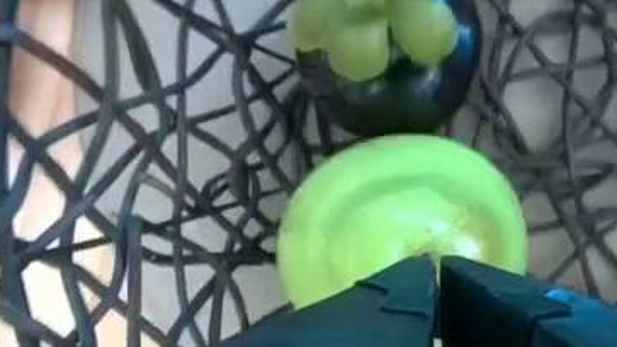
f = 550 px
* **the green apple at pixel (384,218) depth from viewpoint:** 14 centimeters
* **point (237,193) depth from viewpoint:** 21 centimeters
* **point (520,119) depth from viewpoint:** 22 centimeters
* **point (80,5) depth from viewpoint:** 24 centimeters
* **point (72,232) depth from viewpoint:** 15 centimeters
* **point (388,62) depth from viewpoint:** 17 centimeters
